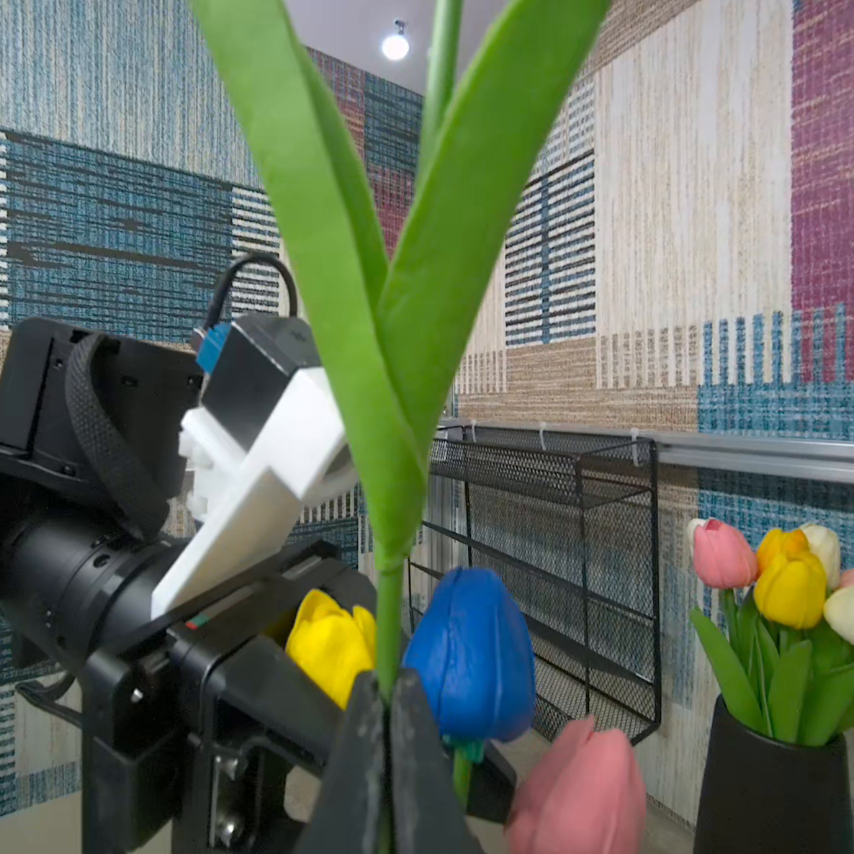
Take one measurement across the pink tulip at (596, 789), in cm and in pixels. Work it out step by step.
Physical span ≈ 3.4 cm
Edges: (518, 789), (645, 789)
Span in pixels = 645 − 518 = 127 px
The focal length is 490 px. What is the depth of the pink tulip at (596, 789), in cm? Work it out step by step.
Depth = focal length × physical span / span in pixels = 490 × 3.4 / 127 = 13.1 cm
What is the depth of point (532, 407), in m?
0.710
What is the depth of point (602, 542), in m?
0.614
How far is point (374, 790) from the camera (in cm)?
6.6
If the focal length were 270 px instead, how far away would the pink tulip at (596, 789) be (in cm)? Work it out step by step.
Depth = focal length × physical span / span in pixels = 270 × 3.4 / 127 = 7.2 cm
